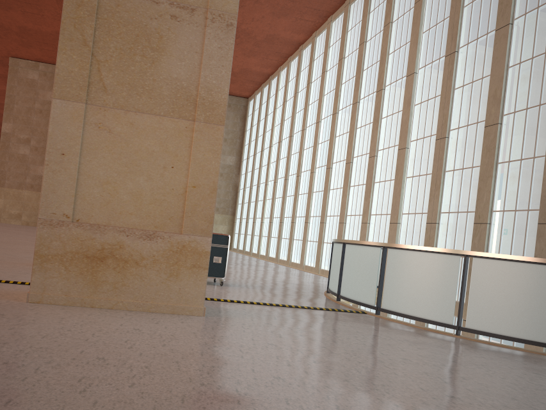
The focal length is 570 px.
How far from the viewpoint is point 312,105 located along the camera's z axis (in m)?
41.9

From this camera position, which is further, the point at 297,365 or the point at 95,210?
the point at 95,210

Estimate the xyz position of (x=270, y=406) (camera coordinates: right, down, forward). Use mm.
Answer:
(-24, 1877, 5194)

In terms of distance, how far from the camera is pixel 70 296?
9.72 m

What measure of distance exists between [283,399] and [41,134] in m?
60.8

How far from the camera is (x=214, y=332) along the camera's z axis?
872 cm

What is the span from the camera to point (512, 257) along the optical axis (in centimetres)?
1097

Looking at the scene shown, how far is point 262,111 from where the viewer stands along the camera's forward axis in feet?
191

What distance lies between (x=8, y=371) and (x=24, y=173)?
59.5m

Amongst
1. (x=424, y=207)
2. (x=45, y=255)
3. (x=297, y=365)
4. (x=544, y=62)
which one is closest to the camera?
(x=297, y=365)

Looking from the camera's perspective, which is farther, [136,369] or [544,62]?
[544,62]

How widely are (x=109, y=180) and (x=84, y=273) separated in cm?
169

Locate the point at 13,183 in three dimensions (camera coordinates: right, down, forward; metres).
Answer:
(-27.37, -2.25, 59.40)

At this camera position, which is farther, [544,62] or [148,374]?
[544,62]

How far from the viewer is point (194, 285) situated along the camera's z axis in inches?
404

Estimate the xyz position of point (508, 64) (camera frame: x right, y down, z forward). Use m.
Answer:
(8.20, -4.88, 20.14)

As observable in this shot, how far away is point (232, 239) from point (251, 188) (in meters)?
8.83

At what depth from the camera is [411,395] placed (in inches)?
245

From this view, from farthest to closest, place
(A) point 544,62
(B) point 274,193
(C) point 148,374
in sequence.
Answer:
1. (B) point 274,193
2. (A) point 544,62
3. (C) point 148,374

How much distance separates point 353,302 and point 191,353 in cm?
830

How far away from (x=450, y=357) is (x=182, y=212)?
5.22 meters

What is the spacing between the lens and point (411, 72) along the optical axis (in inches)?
1060

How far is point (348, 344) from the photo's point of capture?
910 centimetres
